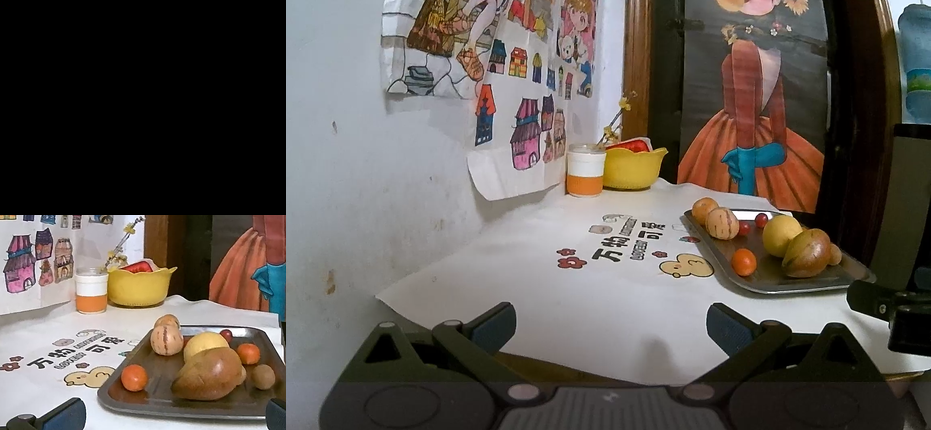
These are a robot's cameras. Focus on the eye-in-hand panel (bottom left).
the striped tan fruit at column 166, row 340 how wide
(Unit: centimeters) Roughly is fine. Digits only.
5
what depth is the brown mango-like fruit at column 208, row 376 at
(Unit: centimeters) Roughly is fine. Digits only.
27
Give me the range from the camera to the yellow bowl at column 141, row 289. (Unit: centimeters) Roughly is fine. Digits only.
70
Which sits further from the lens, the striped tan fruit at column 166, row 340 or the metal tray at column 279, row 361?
striped tan fruit
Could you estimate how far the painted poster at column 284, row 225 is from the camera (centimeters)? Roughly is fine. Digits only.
93
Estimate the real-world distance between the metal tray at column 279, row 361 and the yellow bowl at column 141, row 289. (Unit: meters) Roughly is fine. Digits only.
0.45
